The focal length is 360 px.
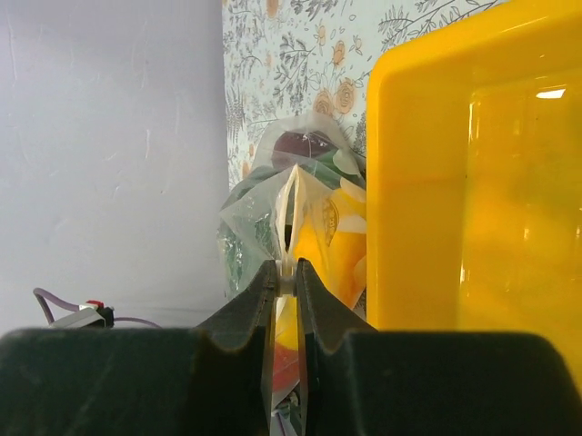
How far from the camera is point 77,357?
0.106ft

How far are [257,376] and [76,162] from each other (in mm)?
685

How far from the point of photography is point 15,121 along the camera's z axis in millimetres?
577

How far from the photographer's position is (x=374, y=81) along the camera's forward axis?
0.174m

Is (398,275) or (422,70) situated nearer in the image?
(422,70)

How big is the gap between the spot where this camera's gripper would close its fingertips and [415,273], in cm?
8.6

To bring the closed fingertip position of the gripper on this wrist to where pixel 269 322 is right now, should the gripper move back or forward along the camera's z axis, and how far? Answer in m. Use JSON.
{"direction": "back", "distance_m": 0.047}

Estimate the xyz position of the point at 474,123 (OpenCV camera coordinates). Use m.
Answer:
(0.099, -0.053, 0.193)

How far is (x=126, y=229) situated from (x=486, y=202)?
666 mm

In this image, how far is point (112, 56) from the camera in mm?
604

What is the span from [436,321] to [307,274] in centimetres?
12.6

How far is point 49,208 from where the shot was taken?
63.5cm

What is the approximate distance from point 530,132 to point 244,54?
468 mm

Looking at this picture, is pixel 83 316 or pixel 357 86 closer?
pixel 357 86

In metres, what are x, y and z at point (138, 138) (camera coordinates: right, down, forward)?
(-0.283, -0.155, 0.660)

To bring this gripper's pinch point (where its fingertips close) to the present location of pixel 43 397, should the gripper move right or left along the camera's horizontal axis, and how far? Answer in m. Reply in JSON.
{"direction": "left", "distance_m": 0.020}

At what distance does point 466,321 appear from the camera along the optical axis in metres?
0.213

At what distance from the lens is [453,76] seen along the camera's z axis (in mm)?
162

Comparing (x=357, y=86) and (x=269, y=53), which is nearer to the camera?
(x=357, y=86)

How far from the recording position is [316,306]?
9.3cm

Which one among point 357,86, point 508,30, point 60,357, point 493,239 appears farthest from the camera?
point 357,86

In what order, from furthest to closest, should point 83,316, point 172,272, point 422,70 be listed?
point 172,272, point 83,316, point 422,70

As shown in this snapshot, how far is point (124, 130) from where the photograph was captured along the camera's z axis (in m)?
0.645

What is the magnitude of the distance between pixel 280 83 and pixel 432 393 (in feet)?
1.441

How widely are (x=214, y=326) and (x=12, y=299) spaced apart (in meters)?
0.774

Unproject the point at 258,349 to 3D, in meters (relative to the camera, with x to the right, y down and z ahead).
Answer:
(-0.007, 0.026, 0.073)

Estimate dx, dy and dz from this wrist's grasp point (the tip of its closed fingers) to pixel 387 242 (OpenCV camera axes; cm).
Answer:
(5.2, -0.9, 3.8)
